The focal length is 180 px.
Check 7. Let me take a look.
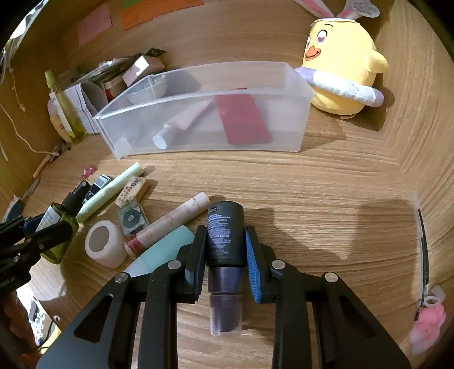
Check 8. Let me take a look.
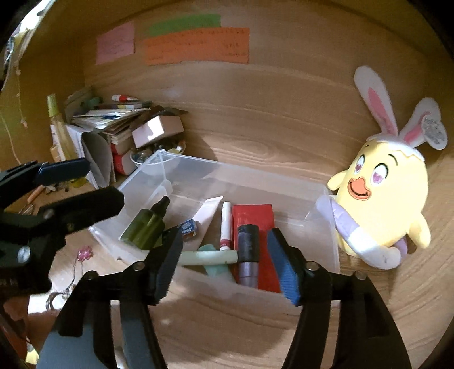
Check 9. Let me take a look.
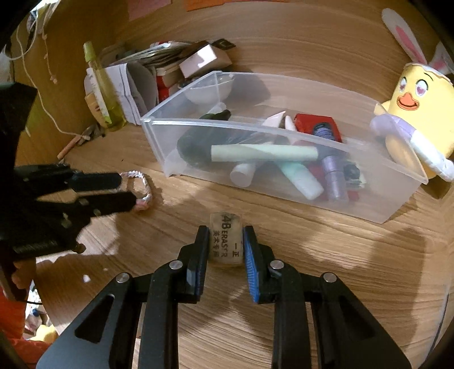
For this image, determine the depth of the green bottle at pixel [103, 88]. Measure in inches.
Approx. 9.6 inches
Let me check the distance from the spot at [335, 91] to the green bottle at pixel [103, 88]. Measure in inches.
Approx. 15.7 inches
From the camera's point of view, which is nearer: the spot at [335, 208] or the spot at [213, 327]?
The spot at [213, 327]
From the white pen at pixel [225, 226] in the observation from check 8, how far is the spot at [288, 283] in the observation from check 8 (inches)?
Approx. 6.3 inches
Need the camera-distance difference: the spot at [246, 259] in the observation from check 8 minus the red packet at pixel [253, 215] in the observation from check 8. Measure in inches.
Approx. -2.1 inches
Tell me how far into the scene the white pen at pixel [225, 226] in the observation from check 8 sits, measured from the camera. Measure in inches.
Approx. 9.0 inches
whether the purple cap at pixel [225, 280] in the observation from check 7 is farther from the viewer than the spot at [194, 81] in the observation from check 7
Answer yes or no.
No
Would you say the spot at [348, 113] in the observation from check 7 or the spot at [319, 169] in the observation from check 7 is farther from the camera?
The spot at [348, 113] in the observation from check 7
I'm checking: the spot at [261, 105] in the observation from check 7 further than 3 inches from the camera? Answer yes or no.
Yes
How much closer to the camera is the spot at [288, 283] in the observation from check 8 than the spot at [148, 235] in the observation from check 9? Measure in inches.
3.0 inches
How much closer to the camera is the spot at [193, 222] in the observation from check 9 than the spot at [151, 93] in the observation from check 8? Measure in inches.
5.7 inches
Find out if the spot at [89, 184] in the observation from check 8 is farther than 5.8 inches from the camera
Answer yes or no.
Yes
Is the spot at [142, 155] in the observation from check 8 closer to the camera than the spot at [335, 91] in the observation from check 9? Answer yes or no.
No
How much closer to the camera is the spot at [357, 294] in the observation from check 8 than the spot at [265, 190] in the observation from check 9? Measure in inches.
4.4 inches
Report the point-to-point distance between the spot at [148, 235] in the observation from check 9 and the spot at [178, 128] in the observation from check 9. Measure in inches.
Approx. 3.9 inches
